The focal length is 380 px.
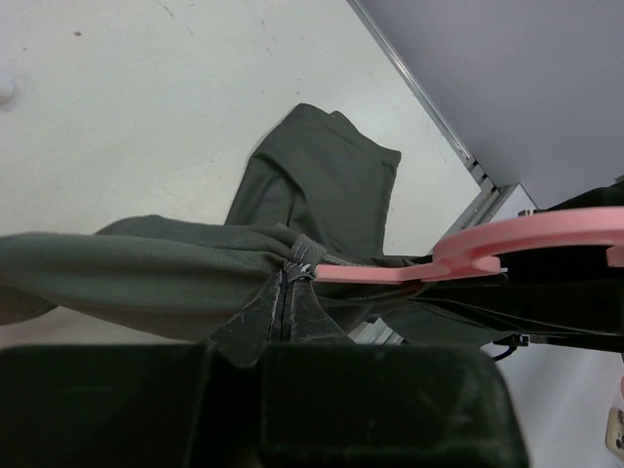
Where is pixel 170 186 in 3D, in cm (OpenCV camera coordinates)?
(-15.2, -5.7, 43.0)

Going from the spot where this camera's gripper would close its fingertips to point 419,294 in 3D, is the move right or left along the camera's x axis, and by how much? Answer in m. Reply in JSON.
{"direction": "right", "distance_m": 0.069}

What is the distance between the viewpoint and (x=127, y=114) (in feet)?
1.395

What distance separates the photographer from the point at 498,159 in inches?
26.89

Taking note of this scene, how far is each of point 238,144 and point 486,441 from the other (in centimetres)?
47.6

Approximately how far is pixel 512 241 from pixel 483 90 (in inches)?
23.75

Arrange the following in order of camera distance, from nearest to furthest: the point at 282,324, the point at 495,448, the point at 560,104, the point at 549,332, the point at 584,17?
the point at 495,448
the point at 282,324
the point at 549,332
the point at 584,17
the point at 560,104

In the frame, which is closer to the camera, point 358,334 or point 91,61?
point 91,61

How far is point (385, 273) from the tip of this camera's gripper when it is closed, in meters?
0.068

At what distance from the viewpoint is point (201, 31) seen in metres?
0.485

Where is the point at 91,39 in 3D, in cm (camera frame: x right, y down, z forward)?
(-23.9, -22.2, 42.4)

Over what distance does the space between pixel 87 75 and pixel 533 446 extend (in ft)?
2.634

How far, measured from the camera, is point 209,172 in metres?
0.454

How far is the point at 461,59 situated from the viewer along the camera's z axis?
2.023ft

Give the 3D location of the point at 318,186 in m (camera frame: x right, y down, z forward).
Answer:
(0.018, -0.068, 0.511)

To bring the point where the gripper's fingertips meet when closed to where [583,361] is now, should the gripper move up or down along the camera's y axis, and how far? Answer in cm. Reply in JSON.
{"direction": "down", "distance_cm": 20.7}

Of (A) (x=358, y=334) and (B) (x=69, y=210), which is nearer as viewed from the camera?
(B) (x=69, y=210)

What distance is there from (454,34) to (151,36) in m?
0.453

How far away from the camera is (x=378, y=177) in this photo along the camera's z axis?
556mm

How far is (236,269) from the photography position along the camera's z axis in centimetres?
18.4

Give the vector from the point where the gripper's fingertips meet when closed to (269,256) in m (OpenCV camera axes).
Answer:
(-0.011, -0.008, 0.032)

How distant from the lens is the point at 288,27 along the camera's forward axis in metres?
0.546

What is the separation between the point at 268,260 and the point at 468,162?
0.607 metres

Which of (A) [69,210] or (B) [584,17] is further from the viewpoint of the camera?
(B) [584,17]

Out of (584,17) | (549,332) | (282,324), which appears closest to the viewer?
(282,324)

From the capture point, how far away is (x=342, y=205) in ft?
1.705

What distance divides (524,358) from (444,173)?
33.1cm
